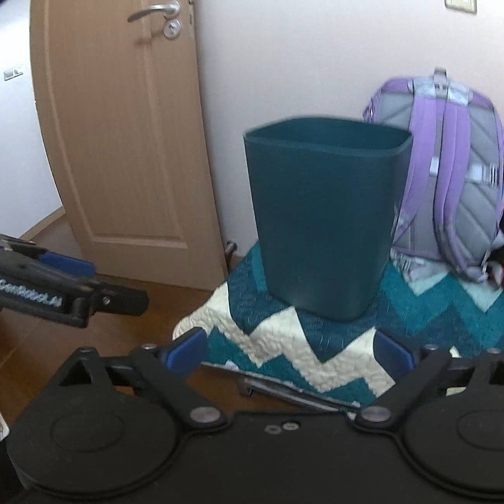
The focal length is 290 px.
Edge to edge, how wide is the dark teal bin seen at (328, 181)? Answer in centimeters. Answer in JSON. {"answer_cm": 20}
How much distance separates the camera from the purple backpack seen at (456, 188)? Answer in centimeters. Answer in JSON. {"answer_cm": 50}
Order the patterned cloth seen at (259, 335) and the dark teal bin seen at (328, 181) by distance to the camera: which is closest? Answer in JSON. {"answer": "dark teal bin"}
